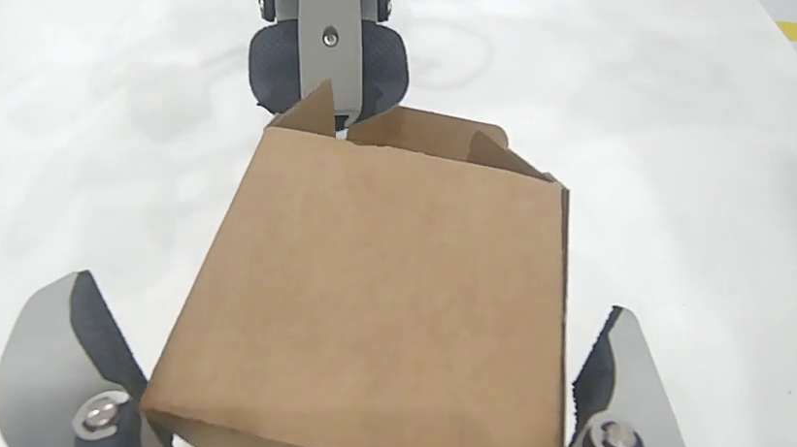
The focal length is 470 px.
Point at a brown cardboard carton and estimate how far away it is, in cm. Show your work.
Location: (367, 341)
Opposite edges: (204, 261), (563, 349)
Size in the image = √((563 - 204)² + (349 - 261)²) = 370 px
Physical size ≈ 8.2 cm
Depth = focal length · physical size / size in the image = 470 · 8.2 / 370 = 10.4 cm
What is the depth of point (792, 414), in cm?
17.3
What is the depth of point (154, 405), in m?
0.090
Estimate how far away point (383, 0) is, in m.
0.166
